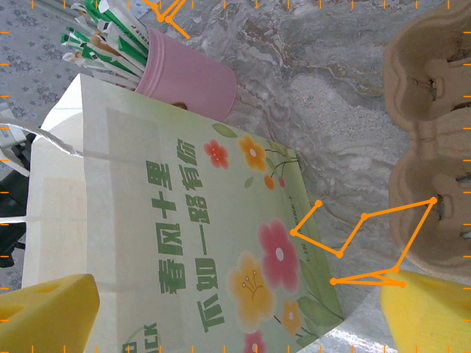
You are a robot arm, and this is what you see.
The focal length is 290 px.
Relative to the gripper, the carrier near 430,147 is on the right.
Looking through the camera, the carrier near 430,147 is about 23 cm away.
